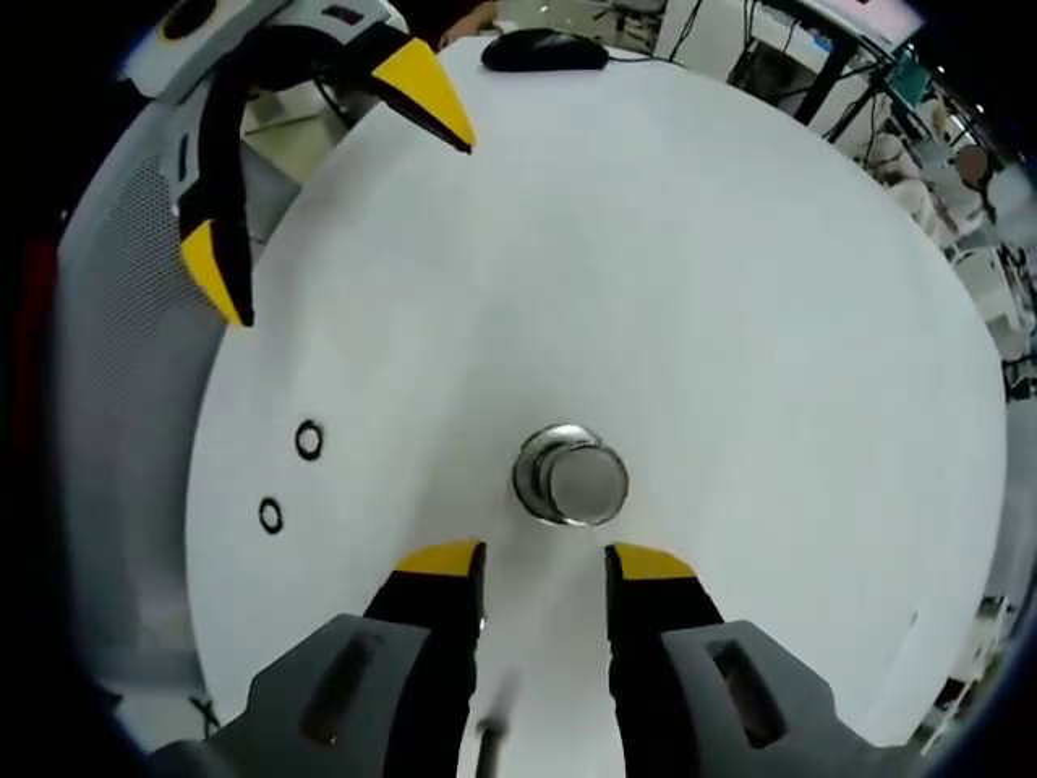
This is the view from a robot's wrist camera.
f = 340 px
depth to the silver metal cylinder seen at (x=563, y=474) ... 71mm.
